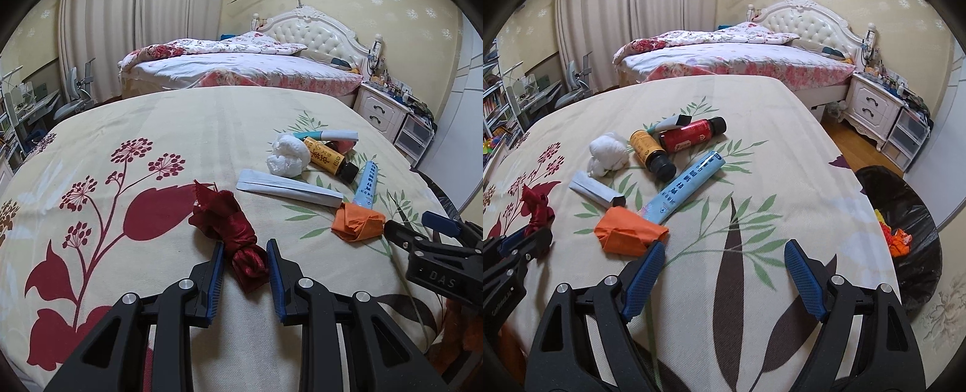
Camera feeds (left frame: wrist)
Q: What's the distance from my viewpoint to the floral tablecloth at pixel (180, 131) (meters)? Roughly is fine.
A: 0.23 m
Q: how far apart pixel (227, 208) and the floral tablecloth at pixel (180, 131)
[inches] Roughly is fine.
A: 7 in
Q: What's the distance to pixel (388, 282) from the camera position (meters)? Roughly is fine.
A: 0.11 m
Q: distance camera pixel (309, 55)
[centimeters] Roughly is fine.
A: 153 cm
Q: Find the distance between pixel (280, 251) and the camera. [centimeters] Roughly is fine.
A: 13 cm
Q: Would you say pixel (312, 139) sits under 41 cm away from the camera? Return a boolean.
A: true
